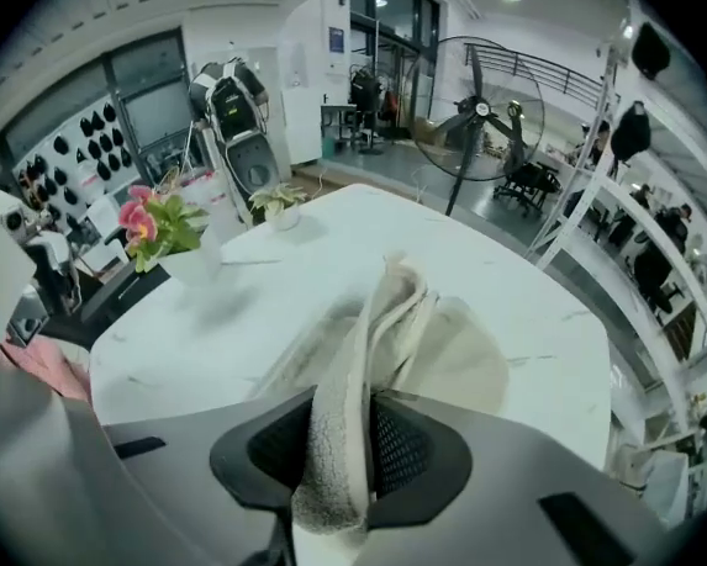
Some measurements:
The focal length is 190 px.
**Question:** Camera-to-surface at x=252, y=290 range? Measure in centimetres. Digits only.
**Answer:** 22.5

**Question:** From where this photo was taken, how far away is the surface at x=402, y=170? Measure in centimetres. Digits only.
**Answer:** 217.4

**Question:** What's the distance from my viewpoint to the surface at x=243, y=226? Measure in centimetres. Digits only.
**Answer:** 178.9

